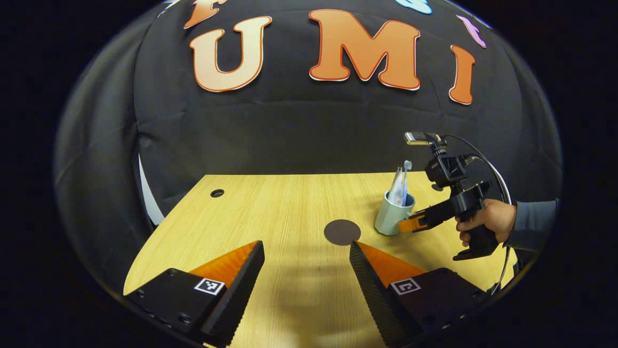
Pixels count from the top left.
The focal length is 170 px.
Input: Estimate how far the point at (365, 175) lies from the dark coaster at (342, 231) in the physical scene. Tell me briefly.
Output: The straight-line distance between the dark coaster at (342, 231) and the point at (365, 175) is 31.9 cm.
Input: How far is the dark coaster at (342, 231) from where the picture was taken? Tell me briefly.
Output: Relative to the camera, the dark coaster at (342, 231) sits at a depth of 42.4 cm.
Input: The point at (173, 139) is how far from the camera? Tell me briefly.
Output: The point at (173, 139) lies at roughly 53.9 cm from the camera.
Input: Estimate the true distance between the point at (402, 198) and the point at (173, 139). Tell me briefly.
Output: A string stretched from the point at (402, 198) to the point at (173, 139) would measure 83.9 cm.
